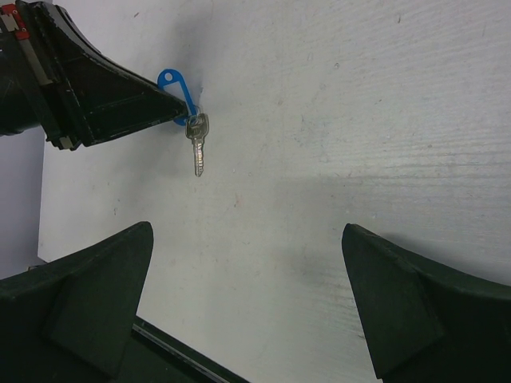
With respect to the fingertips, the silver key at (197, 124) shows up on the left side of the frame.
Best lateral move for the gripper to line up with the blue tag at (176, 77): left.
